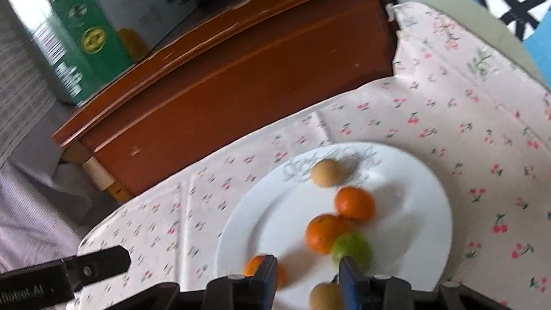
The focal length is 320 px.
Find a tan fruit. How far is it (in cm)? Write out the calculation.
Position in the image: (327, 172)
Edge pixels: (311, 177), (343, 168)
Size in the image = sqrt((343 - 311)^2 + (177 - 168)^2) = 33 px
True size: about 3.1 cm
Distance from the camera = focal length * true size / size in the image = 320 * 3.1 / 33 = 30.1 cm
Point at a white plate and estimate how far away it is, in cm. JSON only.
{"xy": [416, 192], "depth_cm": 25.1}
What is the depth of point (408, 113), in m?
0.333
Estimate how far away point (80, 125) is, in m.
0.332
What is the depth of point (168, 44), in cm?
30.0
